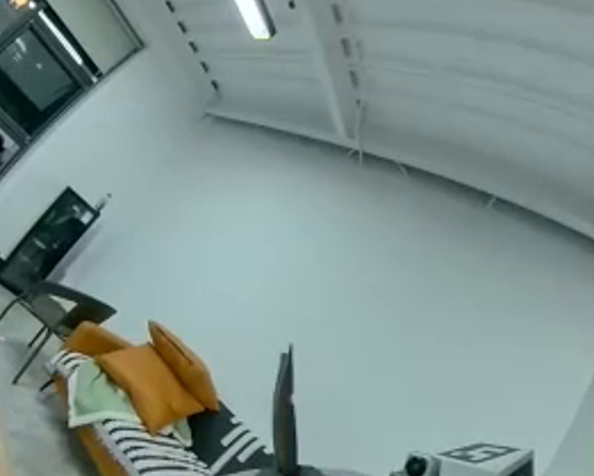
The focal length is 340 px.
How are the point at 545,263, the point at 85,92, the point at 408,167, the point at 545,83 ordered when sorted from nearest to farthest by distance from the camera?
1. the point at 545,83
2. the point at 545,263
3. the point at 408,167
4. the point at 85,92

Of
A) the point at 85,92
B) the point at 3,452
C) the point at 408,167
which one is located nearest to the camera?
the point at 3,452

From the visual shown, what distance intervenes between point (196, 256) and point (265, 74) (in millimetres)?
1752

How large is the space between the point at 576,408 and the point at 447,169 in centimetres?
165.0

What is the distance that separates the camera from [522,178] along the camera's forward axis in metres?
2.05

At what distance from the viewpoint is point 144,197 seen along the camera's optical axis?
3353mm

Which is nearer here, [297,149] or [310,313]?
[310,313]

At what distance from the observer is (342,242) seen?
233.2 centimetres

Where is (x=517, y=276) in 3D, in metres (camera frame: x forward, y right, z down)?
(1.838, 1.307, 0.186)

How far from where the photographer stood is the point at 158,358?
1.74 metres

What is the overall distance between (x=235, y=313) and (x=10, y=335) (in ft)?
5.21

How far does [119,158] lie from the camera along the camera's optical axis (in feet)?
10.76

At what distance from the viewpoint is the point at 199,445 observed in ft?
5.25

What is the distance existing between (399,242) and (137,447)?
189.1 centimetres

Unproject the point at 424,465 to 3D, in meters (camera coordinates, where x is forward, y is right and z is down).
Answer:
(0.234, 0.109, 0.184)

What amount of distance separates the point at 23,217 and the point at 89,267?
788mm

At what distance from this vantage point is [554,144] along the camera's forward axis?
5.792 feet

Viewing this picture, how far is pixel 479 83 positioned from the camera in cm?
186.9

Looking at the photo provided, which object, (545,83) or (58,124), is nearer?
(545,83)

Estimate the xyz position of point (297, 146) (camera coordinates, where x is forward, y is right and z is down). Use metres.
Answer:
(3.089, 0.001, -0.815)

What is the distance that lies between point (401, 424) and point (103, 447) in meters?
1.43

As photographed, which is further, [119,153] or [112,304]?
[119,153]

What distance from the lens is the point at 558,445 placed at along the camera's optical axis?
1.24 meters
